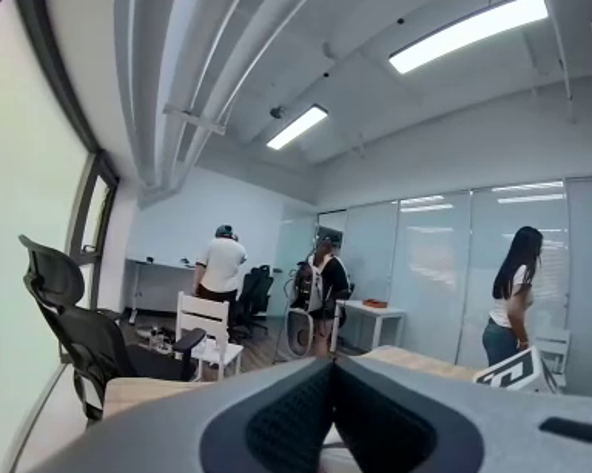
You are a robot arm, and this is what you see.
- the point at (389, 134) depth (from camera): 3512 mm
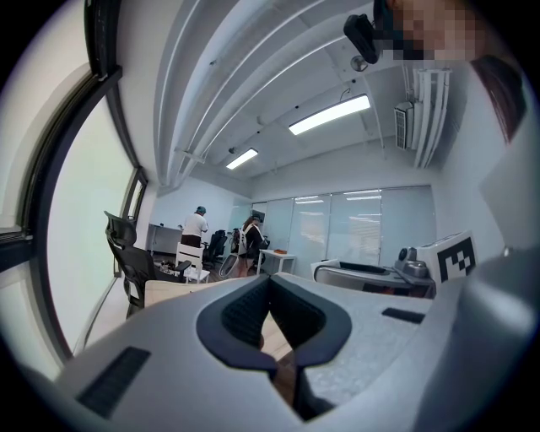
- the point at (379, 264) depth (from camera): 1851 mm
